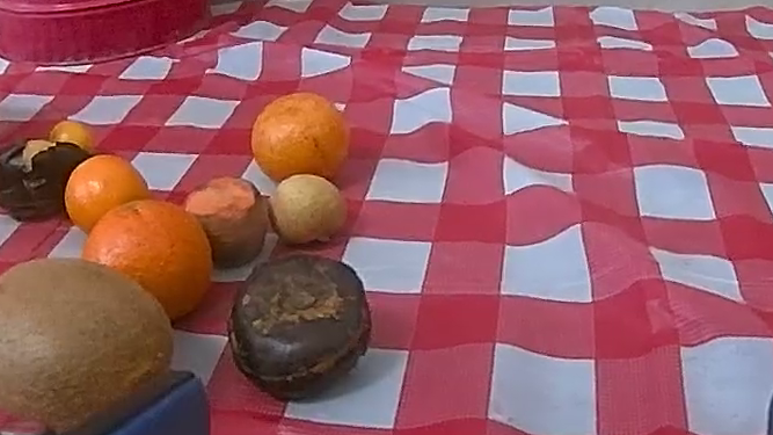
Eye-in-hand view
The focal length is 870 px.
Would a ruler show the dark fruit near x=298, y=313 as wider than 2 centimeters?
Yes
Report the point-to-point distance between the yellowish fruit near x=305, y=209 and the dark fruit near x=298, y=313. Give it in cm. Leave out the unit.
7.1
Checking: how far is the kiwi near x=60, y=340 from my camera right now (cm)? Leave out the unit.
19.5
